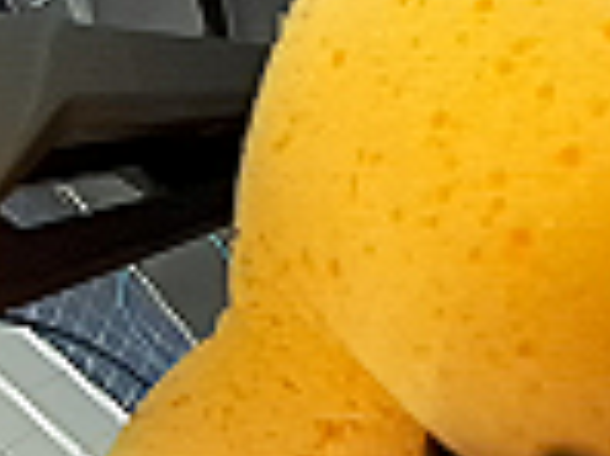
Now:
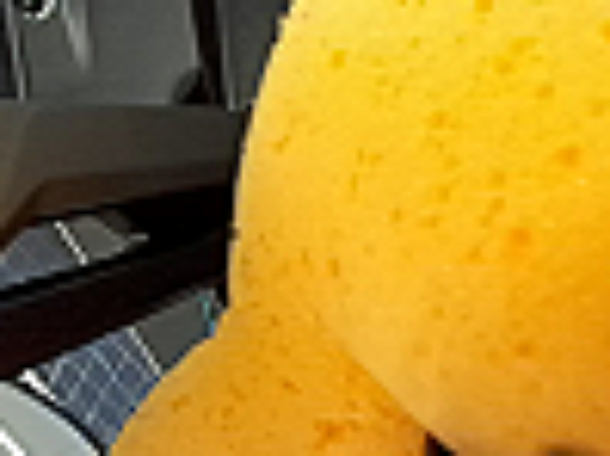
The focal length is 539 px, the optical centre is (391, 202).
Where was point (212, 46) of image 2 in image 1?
[215, 10]
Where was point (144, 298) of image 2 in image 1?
[177, 224]
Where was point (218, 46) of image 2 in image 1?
[221, 10]
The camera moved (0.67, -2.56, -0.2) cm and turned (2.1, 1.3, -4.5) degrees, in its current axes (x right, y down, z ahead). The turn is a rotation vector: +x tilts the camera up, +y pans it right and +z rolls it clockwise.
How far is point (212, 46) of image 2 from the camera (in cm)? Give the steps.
Same point in image 1: (215, 10)
Lens distortion: small
With the camera's turn undone = (215, 10) rotated by (-2.1, -1.3, 4.5) degrees = (219, 17)
Disparity in y = 17 - 46 = -29 px
Pixels from centre = 17 - 202 = -185 px
Depth = (focal length × move down - pixels from centre × move ahead) / disparity = (539 × (-2.56) - (-185) × (-0.2)) / (-29) = (-1379.84 - 37) / (-29) = -1416.84 / (-29) = 48.9 cm
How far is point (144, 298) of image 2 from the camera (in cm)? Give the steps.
Same point in image 1: (177, 224)
Lens distortion: small
With the camera's turn undone = (177, 224) rotated by (-2.1, -1.3, 4.5) degrees = (161, 227)
Disparity in y = 227 - 298 = -71 px
Pixels from centre = 227 - 202 = 25 px
Depth = (focal length × move down - pixels from centre × move ahead) / disparity = (539 × (-2.56) - 25 × (-0.2)) / (-71) = (-1379.84 - (-5)) / (-71) = -1374.84 / (-71) = 19.4 cm
